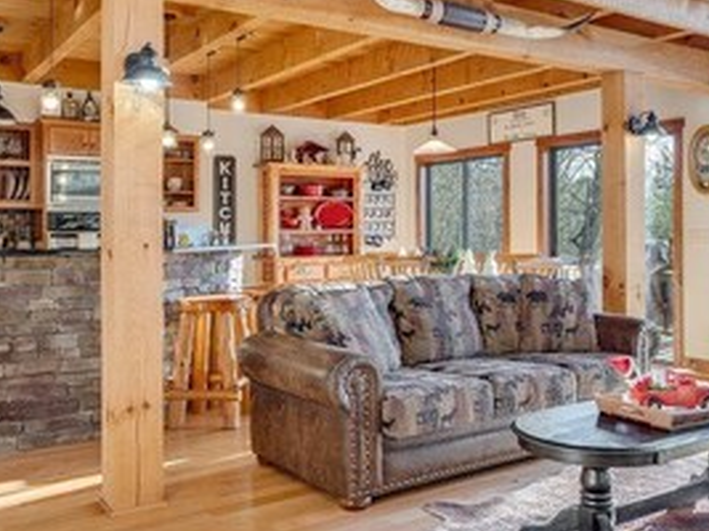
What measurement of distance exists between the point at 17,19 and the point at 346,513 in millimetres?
4682

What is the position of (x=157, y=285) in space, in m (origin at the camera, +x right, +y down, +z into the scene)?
(-0.87, 0.09, 3.71)

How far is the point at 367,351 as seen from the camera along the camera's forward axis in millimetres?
4079

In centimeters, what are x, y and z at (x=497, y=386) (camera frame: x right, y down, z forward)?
(72, 60, 397)

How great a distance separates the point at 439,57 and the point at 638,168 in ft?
5.50

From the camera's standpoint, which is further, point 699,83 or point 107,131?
point 699,83

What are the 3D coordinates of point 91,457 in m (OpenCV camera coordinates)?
(-1.41, 1.04, 4.51)

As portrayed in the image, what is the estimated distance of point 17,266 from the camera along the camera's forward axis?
4.71m

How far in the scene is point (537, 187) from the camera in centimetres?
841

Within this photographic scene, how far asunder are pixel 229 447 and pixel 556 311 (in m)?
2.10

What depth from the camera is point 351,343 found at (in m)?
3.97

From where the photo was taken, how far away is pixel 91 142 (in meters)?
7.74

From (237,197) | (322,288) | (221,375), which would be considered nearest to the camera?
(322,288)

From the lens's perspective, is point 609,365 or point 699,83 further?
point 699,83

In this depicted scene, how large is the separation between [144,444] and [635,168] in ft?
12.7

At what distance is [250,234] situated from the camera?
8.98 meters

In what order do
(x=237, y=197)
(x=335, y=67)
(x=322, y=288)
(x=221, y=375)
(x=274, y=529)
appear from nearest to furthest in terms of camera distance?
(x=274, y=529) → (x=322, y=288) → (x=221, y=375) → (x=335, y=67) → (x=237, y=197)

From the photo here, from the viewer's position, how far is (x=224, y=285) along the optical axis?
5704mm

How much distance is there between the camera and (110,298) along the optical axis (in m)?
3.63

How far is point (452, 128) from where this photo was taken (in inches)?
376

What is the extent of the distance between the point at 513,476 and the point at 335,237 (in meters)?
5.70

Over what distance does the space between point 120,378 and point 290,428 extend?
837 millimetres

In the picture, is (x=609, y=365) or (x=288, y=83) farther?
(x=288, y=83)
